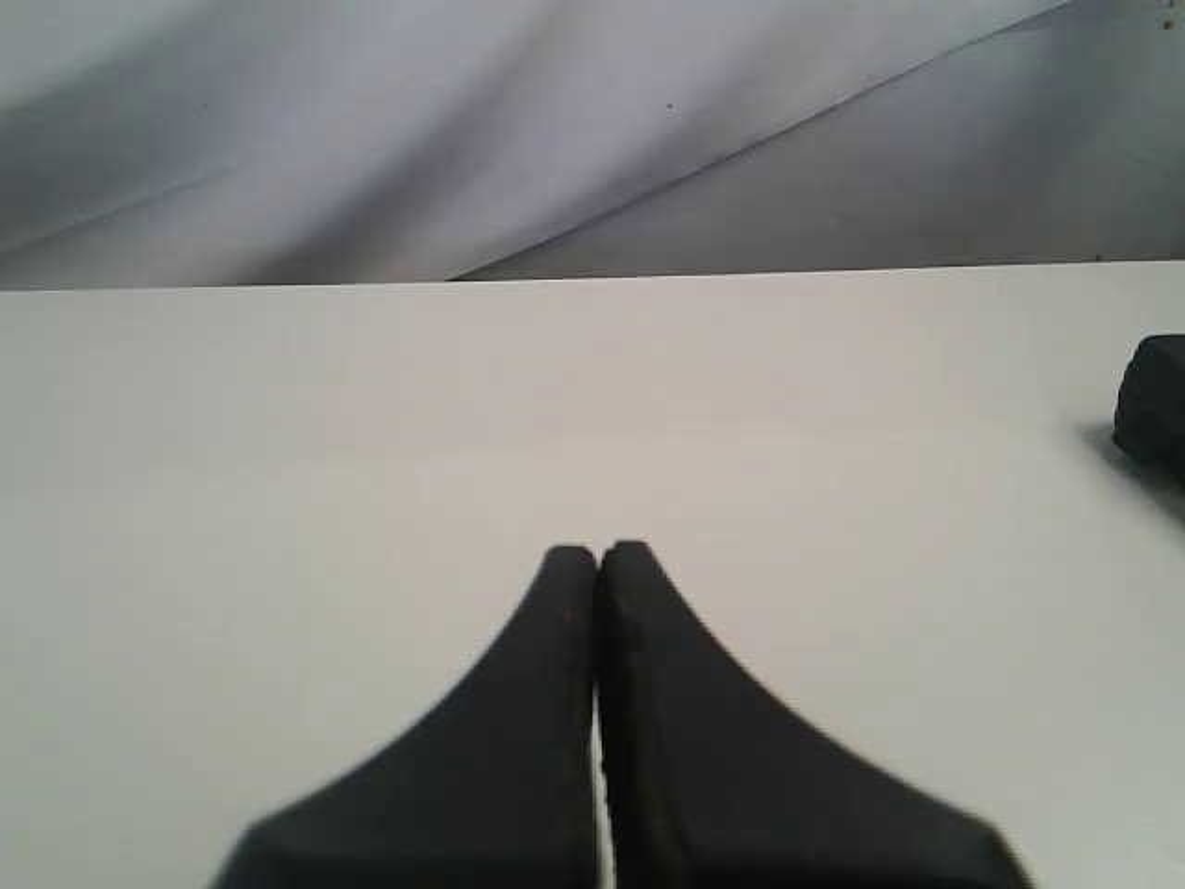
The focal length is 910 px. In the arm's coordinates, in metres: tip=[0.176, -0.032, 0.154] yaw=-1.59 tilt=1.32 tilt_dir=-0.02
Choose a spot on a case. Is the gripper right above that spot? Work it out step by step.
Case: at (1158, 400)
Spot straight below the gripper: below the image
Offset right in the image ≈ 0.277 m
Offset up in the image ≈ 0.286 m
Image right, in the arm's axes = (cos(yaw), sin(yaw)) = (cos(-1.59), sin(-1.59)) = (-0.019, -1.000)
Image up, in the arm's axes = (-sin(yaw), cos(yaw)) = (1.000, -0.019)
Move = offset right × image right + offset up × image up = 0.277 × (-0.019, -1.000) + 0.286 × (1.000, -0.019) = (0.281, -0.282) m
Goal = tip + move = (0.176, -0.032) + (0.281, -0.282) = (0.457, -0.314) m
Distance to move = √(0.281² + (-0.282)²) = 0.398 m
Lined up (within 0.02 m)? 0.398 ≥ 0.02, so no
